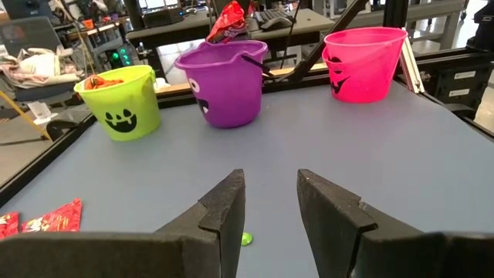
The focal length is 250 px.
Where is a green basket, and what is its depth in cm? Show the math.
Position in the image: (122, 103)
Opposite edges: (92, 112), (155, 96)
Size in the image = sqrt((155 - 92)^2 + (112 - 96)^2) = 65 px
True size ≈ 11.9 cm
Depth = focal length * true size / size in the image = 250 * 11.9 / 65 = 45.8 cm
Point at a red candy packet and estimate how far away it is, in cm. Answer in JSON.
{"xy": [228, 27], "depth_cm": 39.0}
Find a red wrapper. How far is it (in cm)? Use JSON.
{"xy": [60, 220], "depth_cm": 32.3}
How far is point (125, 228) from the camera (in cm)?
30.2
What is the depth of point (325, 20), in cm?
94.5
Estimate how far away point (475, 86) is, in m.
0.589
